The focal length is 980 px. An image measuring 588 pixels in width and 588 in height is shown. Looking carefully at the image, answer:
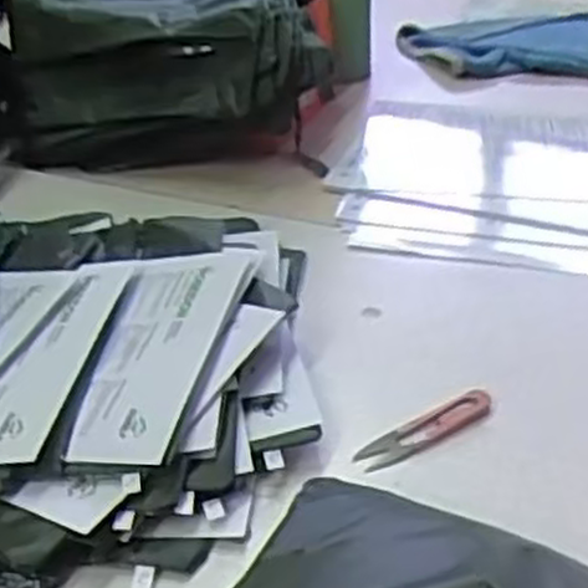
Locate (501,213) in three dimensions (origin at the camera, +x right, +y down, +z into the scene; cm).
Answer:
(18.8, -7.3, 89.1)

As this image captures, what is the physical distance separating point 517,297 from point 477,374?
11.5 cm

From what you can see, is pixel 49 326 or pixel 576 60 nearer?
pixel 49 326

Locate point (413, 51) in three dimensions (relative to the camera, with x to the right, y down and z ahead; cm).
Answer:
(14.9, -30.1, 124.0)

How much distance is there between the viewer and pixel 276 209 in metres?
0.90

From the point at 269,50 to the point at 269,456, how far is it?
0.42m

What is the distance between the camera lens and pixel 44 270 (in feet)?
2.34

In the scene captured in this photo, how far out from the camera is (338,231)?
85.3 cm

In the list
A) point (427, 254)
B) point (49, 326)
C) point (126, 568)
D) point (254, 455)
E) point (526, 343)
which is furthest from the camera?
point (427, 254)

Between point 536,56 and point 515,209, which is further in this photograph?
point 536,56

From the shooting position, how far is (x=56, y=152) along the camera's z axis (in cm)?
94.8

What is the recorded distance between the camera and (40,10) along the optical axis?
96.2 cm

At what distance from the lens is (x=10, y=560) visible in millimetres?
523

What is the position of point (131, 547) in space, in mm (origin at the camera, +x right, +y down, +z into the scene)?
(-91, 142, 545)

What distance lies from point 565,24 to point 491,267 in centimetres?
67.1

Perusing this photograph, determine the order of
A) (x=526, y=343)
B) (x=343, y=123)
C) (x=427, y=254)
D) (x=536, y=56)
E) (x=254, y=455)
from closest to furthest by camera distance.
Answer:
(x=254, y=455)
(x=526, y=343)
(x=427, y=254)
(x=343, y=123)
(x=536, y=56)

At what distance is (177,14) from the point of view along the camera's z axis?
3.082 feet

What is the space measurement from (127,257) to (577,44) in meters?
0.81

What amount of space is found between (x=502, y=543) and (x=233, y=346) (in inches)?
9.57

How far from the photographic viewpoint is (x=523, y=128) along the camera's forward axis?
1088 millimetres

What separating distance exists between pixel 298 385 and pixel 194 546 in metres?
0.14

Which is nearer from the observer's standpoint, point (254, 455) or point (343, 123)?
point (254, 455)

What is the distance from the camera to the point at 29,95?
3.155 ft
